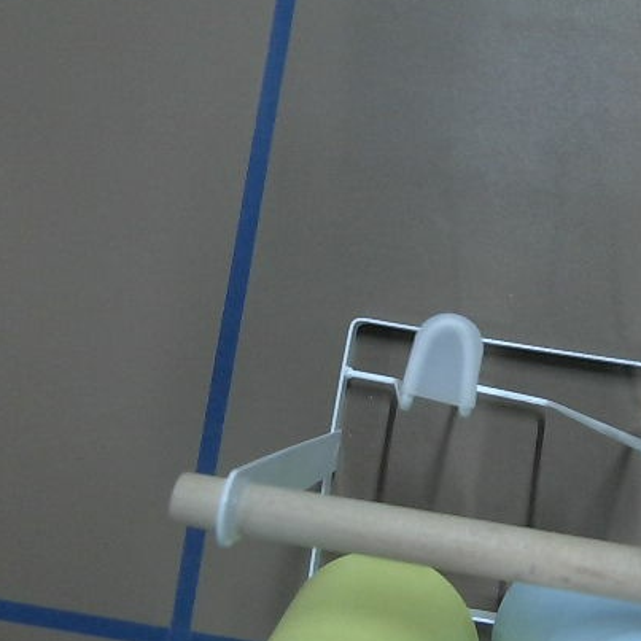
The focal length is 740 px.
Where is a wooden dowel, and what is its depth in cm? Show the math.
Pixel: (462, 544)
Edge pixels: (585, 590), (594, 539)
Apparent size = sqrt((594 - 585)^2 + (590 - 539)^2) = 52 px
Actual size ≈ 1.2 cm
Depth = focal length * actual size / apparent size = 740 * 1.2 / 52 = 17.1 cm
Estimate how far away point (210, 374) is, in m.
0.365
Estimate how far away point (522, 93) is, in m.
0.368
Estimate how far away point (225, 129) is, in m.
0.374
